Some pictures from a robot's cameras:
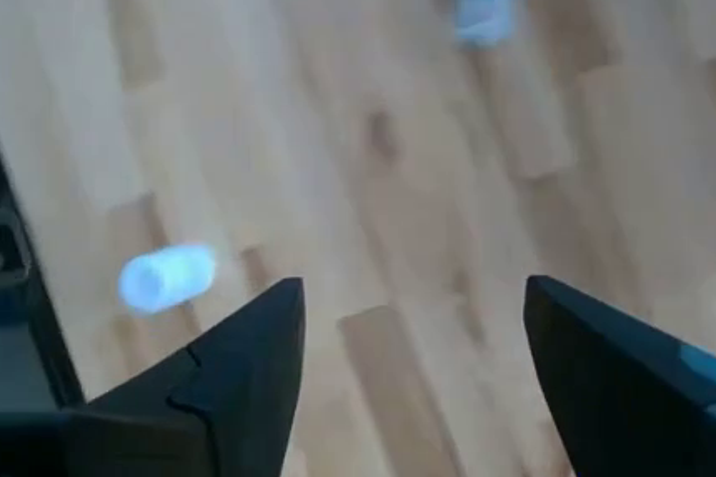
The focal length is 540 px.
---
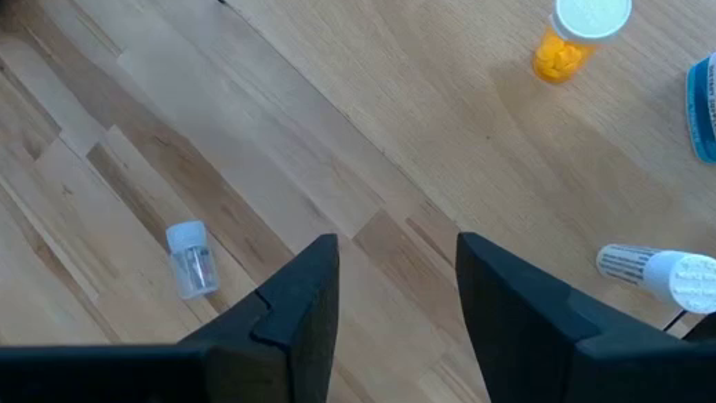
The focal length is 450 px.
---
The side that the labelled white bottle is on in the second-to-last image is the left.
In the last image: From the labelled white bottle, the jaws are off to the left as seen in the photo.
